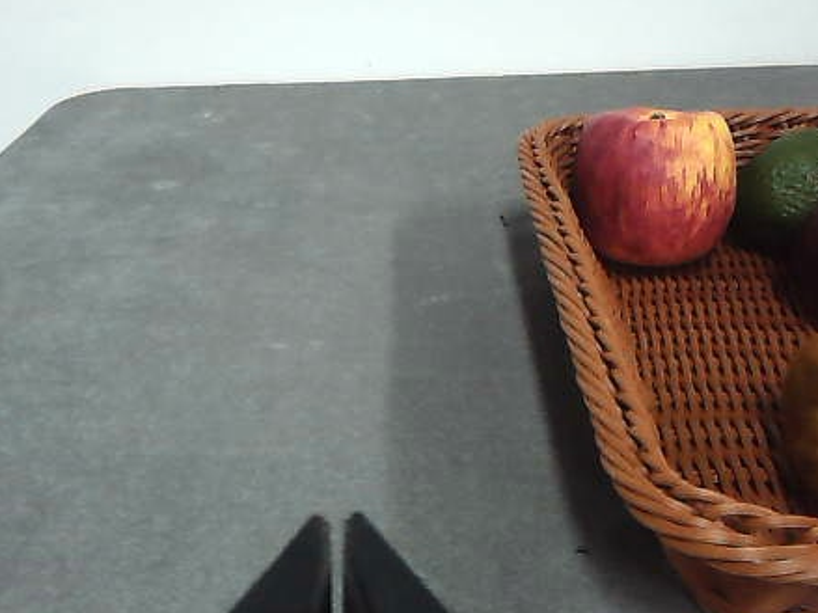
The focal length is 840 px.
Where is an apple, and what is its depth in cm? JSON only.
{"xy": [656, 168], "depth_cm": 35.7}
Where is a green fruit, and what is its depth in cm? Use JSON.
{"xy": [811, 166], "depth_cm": 36.9}
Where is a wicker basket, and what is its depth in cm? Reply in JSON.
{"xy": [682, 349], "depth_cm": 34.1}
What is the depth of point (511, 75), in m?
0.703
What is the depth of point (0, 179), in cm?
56.9
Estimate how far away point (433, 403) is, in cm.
33.7
